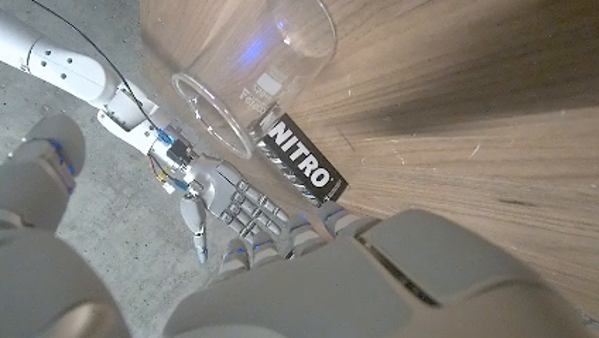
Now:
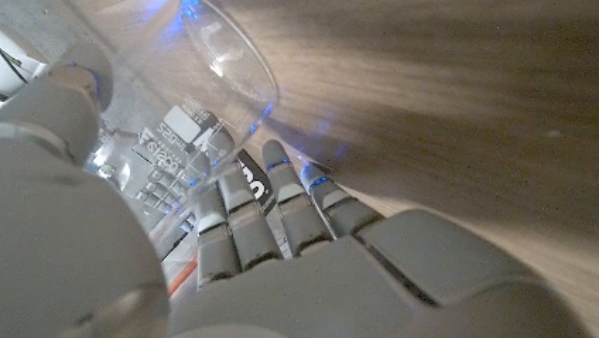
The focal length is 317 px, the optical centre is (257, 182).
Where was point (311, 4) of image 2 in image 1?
out of view
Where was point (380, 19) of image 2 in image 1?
out of view
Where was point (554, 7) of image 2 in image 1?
out of view
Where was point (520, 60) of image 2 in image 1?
out of view
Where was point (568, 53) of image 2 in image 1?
out of view
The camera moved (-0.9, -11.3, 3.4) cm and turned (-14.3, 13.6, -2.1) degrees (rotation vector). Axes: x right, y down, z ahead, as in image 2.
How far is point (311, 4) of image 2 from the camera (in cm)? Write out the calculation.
Same point in image 1: out of view, so can't triangulate
Estimated depth ≈ 8.7 cm
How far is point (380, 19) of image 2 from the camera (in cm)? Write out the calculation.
Same point in image 1: out of view, so can't triangulate
Estimated depth ≈ 7.4 cm
